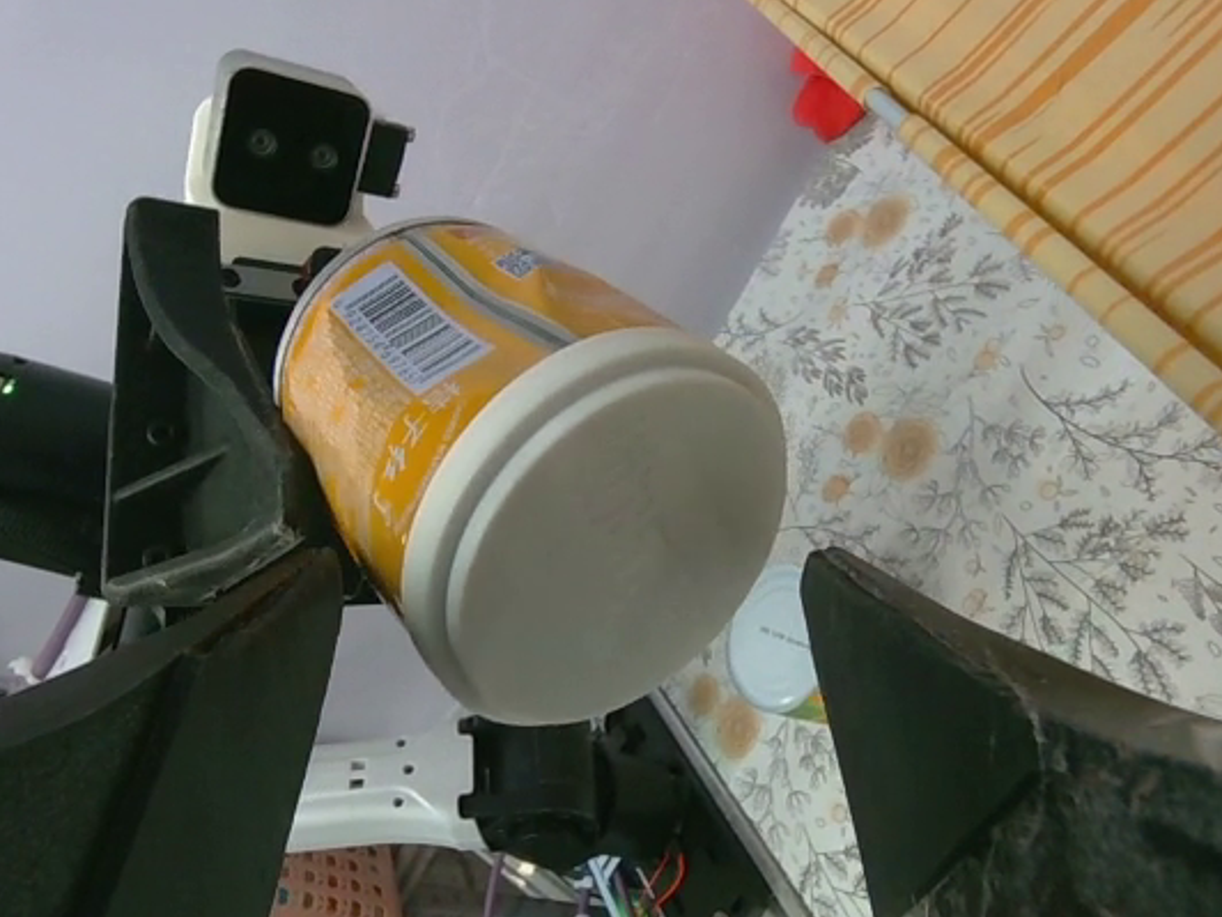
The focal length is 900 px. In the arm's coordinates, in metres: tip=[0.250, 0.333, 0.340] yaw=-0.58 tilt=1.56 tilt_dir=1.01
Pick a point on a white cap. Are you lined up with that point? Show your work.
White cap: at (598, 520)
Where the gripper would land if lowered straight down: (573, 561)
Error right in the image ≈ 0.020 m
Error up in the image ≈ -0.007 m (as if seen from straight overhead; perspective puts the point's pixel above the landing spot)
Image right, in the arm's axes = (cos(yaw), sin(yaw)) = (cos(-0.58), sin(-0.58)) = (0.836, -0.548)
Image up, in the arm's axes = (-sin(yaw), cos(yaw)) = (0.548, 0.836)
Move = error right * image right + error up * image up = 0.020 * (0.836, -0.548) + (-0.007) * (0.548, 0.836) = (0.013, -0.017) m
Goal = tip + move = (0.250, 0.333) + (0.013, -0.017) = (0.263, 0.316) m
Length of the move = sqrt(0.013^2 + (-0.017)^2) = 0.021 m
Lined up (within 0.02 m)? 0.021 >= 0.02, so no
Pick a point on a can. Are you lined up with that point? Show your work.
Can: at (552, 472)
Where the gripper would land if lowered straight down: (573, 561)
Error right in the image ≈ 0.027 m (as if seen from straight overhead; perspective puts the point's pixel left of the landing spot)
Error up in the image ≈ -0.008 m (as if seen from straight overhead; perspective puts the point's pixel above the landing spot)
Image right, in the arm's axes = (cos(yaw), sin(yaw)) = (cos(-0.58), sin(-0.58)) = (0.836, -0.548)
Image up, in the arm's axes = (-sin(yaw), cos(yaw)) = (0.548, 0.836)
Move = error right * image right + error up * image up = 0.027 * (0.836, -0.548) + (-0.008) * (0.548, 0.836) = (0.018, -0.021) m
Goal = tip + move = (0.250, 0.333) + (0.018, -0.021) = (0.268, 0.312) m
Length of the move = sqrt(0.018^2 + (-0.021)^2) = 0.028 m
Lined up (within 0.02 m)? 0.028 >= 0.02, so no
